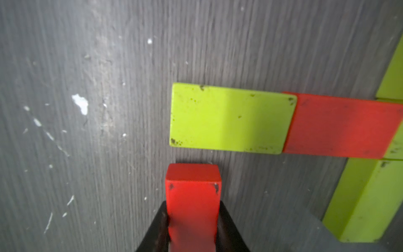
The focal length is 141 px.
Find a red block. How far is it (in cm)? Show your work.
Location: (193, 185)
Edges: (166, 207), (219, 207)
Size in the image = 219 - 166 = 53 px
Real size ≈ 2.8 cm
Depth = focal length · real size / size in the image = 141 · 2.8 / 53 = 7.4 cm
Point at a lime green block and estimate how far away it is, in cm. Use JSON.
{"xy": [231, 118], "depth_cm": 6.8}
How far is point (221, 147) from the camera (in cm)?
7.2
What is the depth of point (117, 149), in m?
0.089
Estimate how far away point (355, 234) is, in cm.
9.0
